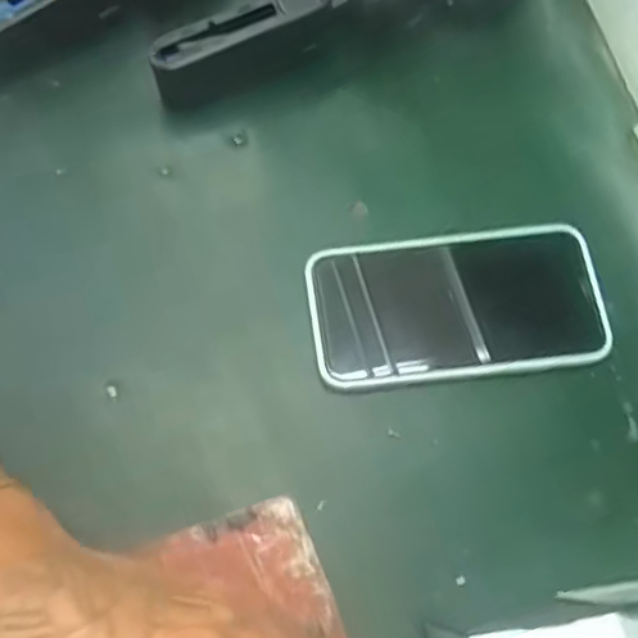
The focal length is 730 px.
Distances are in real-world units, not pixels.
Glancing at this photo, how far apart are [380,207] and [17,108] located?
8.78 inches

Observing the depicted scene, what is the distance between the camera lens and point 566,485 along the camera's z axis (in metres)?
0.36

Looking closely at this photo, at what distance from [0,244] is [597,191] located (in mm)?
374

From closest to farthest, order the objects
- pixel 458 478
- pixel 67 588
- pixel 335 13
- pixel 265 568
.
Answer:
pixel 67 588
pixel 265 568
pixel 458 478
pixel 335 13

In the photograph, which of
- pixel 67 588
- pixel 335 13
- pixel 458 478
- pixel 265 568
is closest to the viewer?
pixel 67 588

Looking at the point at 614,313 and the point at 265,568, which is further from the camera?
the point at 614,313

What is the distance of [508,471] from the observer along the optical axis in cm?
36.7

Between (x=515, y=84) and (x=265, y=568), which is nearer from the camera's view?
(x=265, y=568)

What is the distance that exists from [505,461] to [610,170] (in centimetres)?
16.7

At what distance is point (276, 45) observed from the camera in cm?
40.1

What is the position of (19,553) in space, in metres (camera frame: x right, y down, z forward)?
(-0.102, 0.080, 0.238)

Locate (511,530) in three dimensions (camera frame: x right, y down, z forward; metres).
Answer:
(0.091, 0.101, 0.357)

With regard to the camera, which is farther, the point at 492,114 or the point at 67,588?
the point at 492,114

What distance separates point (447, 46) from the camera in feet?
1.40

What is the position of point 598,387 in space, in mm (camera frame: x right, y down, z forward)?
(138, 34, 378)

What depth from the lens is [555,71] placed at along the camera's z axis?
0.42 m

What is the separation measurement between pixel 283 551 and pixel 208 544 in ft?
0.10

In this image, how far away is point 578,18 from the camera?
43.6 centimetres

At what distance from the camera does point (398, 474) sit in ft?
1.19

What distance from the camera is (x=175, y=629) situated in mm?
224

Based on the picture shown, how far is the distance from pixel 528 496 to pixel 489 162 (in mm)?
175

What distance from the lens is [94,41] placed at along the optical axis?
42.2 cm

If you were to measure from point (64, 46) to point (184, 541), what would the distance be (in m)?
0.29
